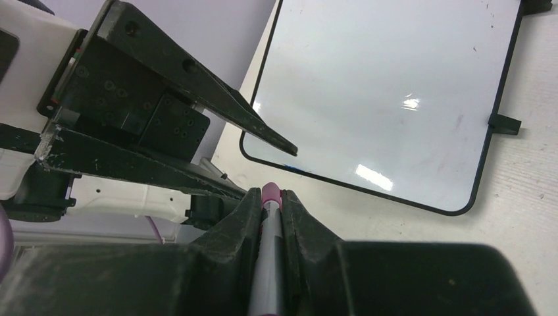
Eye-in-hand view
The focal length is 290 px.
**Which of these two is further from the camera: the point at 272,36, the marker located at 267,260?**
point at 272,36

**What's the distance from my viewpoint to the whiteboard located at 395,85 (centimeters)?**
35.5

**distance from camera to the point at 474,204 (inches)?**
13.3

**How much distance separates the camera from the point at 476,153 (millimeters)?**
323

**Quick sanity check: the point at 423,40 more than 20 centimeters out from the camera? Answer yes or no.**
yes

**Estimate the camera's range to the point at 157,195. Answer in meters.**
0.522

